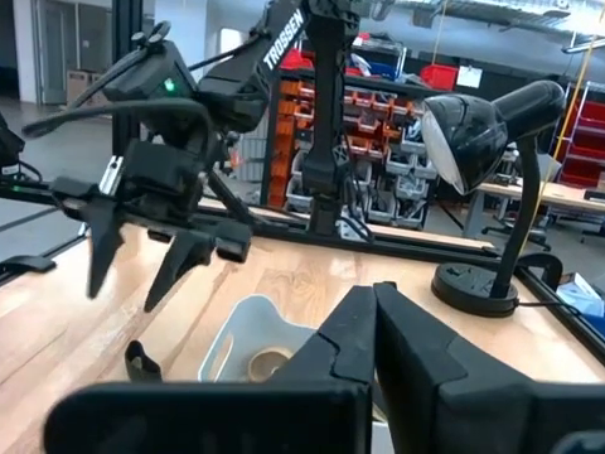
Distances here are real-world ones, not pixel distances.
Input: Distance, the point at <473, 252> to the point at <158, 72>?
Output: About 63.0 cm.
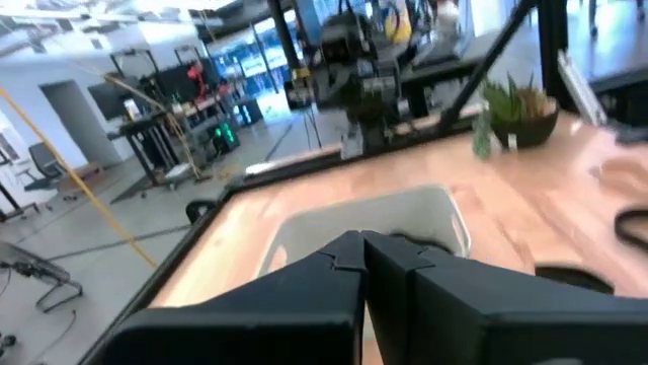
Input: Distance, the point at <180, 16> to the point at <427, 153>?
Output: About 498.1 cm.
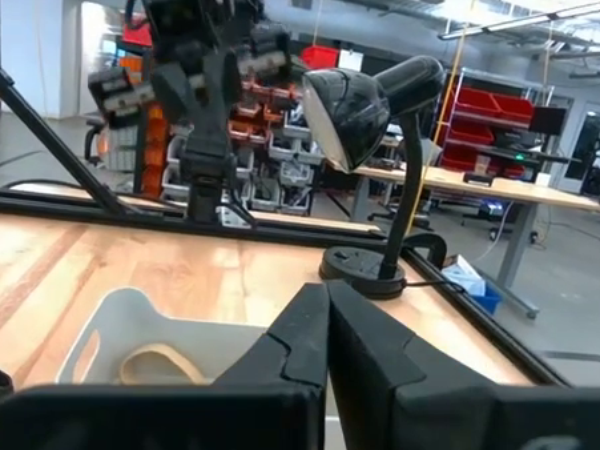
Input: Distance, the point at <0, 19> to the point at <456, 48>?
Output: About 487.8 cm.
